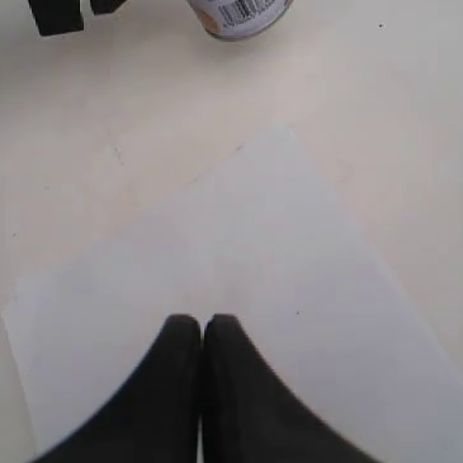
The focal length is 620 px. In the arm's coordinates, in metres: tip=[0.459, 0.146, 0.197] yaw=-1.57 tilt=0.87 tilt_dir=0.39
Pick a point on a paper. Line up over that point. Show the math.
Paper: pixel (296, 258)
Where the gripper would land: (371, 461)
Offset right in the picture: about -0.032 m
Offset up in the picture: about 0.110 m
Picture right, in the arm's axes = (cos(yaw), sin(yaw)) = (cos(-1.57), sin(-1.57)) = (0.001, -1.000)
Picture up, in the arm's axes = (-sin(yaw), cos(yaw)) = (1.000, 0.001)
Move = offset right * picture right + offset up * picture up = -0.032 * (0.001, -1.000) + 0.110 * (1.000, 0.001) = (0.110, 0.032) m
Goal = tip + move = (0.459, 0.146) + (0.110, 0.032) = (0.569, 0.178) m
Distance to move = sqrt(0.110^2 + 0.032^2) = 0.115 m
Lined up already (within 0.02 m)? 0.115 >= 0.02, so no
